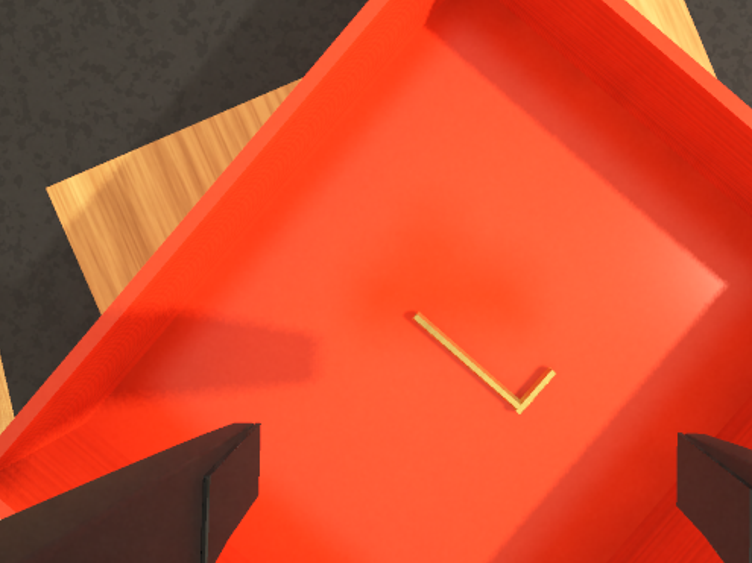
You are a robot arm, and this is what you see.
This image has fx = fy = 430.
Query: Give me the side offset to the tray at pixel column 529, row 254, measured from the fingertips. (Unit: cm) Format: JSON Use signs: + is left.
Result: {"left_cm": -3}
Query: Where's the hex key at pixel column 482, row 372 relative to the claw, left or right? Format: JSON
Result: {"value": "right"}
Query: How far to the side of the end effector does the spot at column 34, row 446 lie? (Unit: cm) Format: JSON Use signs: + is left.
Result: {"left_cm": 16}
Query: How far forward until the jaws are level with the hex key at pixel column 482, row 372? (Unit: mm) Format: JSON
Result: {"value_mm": 79}
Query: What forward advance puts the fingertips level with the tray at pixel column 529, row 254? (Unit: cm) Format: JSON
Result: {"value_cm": 8}
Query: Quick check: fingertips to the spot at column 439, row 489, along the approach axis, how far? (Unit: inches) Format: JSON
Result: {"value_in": 3}
